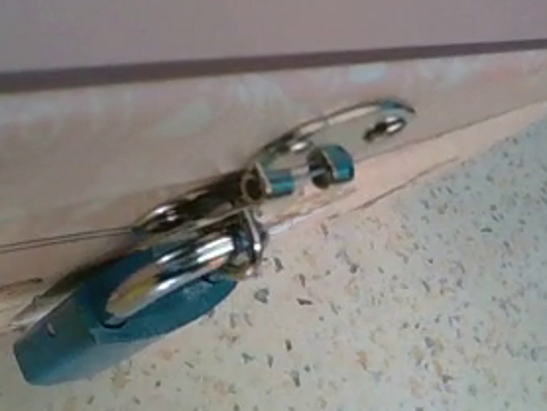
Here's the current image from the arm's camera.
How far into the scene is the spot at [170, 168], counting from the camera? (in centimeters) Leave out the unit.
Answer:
6.8
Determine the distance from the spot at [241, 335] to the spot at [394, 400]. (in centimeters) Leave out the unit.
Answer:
4.4
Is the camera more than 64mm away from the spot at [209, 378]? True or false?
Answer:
True.
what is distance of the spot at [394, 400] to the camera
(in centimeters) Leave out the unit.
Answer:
17.9
